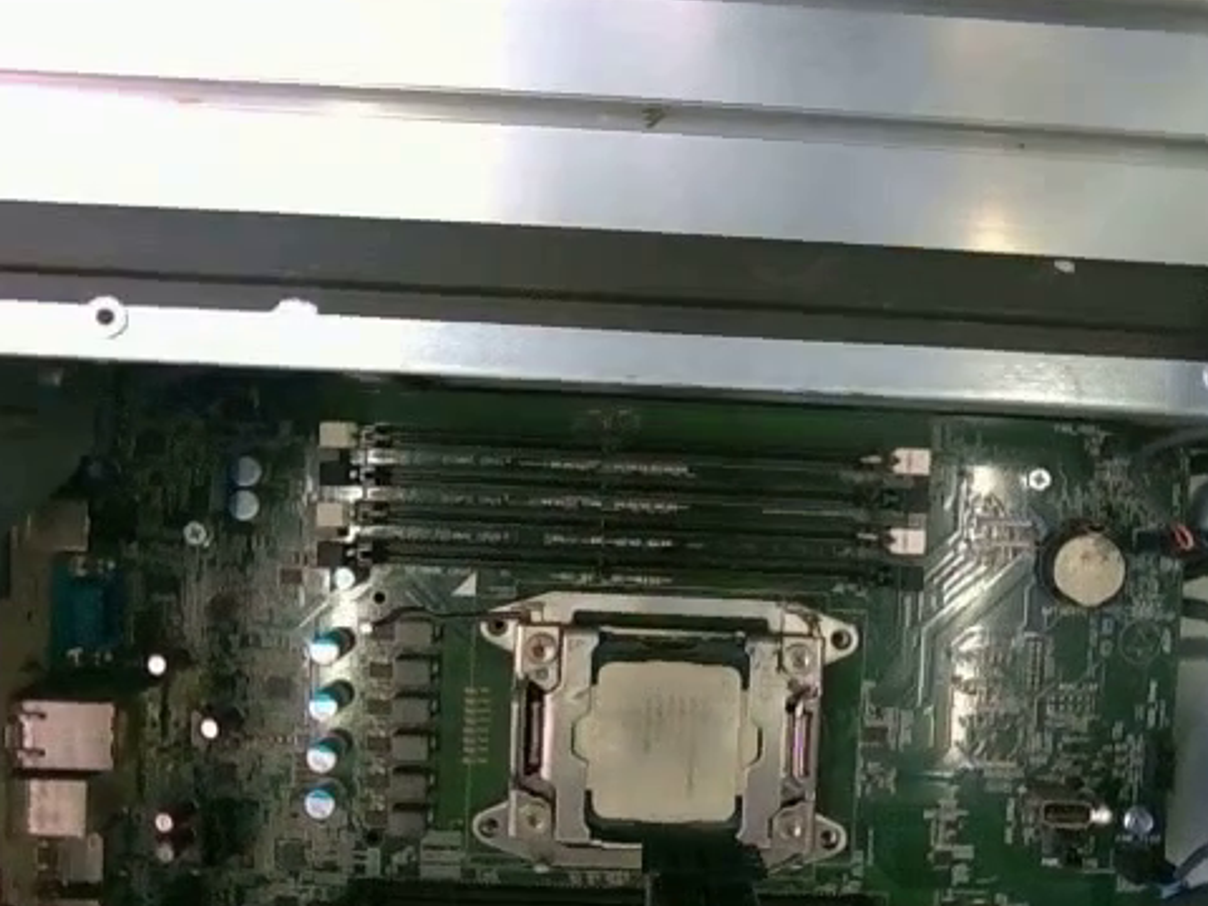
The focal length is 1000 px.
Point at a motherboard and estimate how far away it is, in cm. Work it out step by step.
Position in the image: (421, 648)
Edges: (19, 724), (1168, 766)
Size in the image = √((1168 − 19)² + (766 − 724)²) = 1150 px
Physical size ≈ 30.5 cm
Distance = focal length × physical size ÷ size in the image = 1000 × 30.5 ÷ 1150 = 26.5 cm
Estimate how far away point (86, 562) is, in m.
0.269
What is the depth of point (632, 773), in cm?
27.0
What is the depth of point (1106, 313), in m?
0.124
